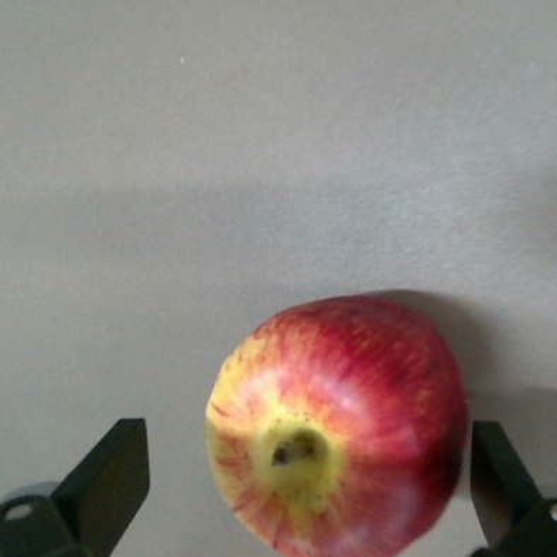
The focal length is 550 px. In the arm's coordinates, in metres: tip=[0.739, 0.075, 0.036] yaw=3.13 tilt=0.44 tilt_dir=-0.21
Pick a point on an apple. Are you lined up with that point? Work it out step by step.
Apple: pixel (337, 431)
Where the gripper would land: (309, 450)
Offset right in the image ≈ 0.022 m
Offset up in the image ≈ 0.017 m
Image right, in the arm's axes = (cos(yaw), sin(yaw)) = (cos(3.13), sin(3.13)) = (-1.000, 0.012)
Image up, in the arm's axes = (-sin(yaw), cos(yaw)) = (-0.012, -1.000)
Move = offset right · image right + offset up · image up = 0.022 · (-1.000, 0.012) + 0.017 · (-0.012, -1.000) = (-0.022, -0.017) m
Goal = tip + move = (0.739, 0.075) + (-0.022, -0.017) = (0.717, 0.058) m
Length of the move = √((-0.022)² + (-0.017)²) = 0.028 m
Lined up (within 0.02 m)? 0.028 ≥ 0.02, so no
